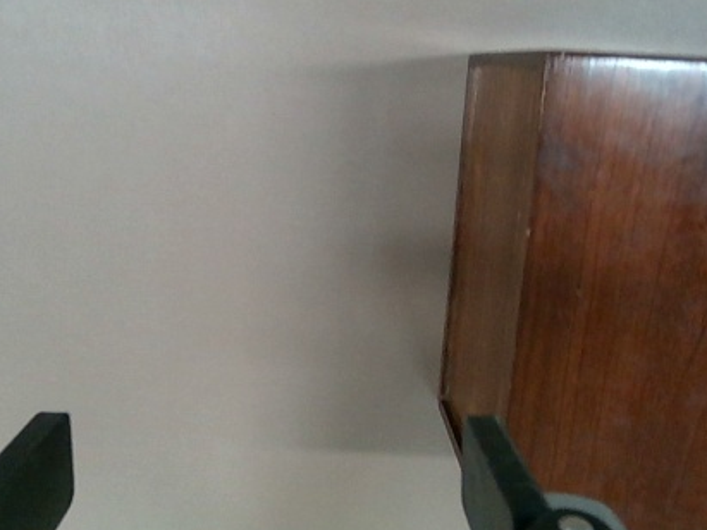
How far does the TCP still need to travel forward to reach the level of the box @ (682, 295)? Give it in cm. The box @ (682, 295) is 26.2 cm ahead.
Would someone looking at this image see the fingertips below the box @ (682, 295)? Yes.
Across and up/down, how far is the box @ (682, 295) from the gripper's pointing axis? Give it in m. It's 0.251 m right and 0.023 m down in the gripper's frame.
